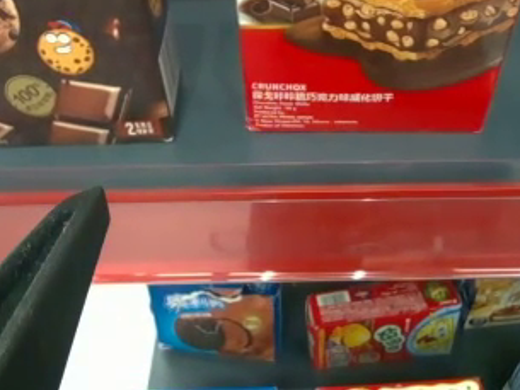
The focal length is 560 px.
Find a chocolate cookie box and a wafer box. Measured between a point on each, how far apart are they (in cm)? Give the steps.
Chocolate cookie box: pixel (24, 9), depth ≈ 17.4 cm
Wafer box: pixel (379, 12), depth ≈ 17.8 cm
Gap across the image ≈ 11.2 cm
Depth gap = 17.8 − 17.4 = 0.4 cm
Total distance = √(gap across the image² + depth gap²) = √(11.2² + 0.4²) = 11.2 cm
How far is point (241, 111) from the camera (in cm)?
22.6
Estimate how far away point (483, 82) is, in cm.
19.9
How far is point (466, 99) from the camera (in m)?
0.205
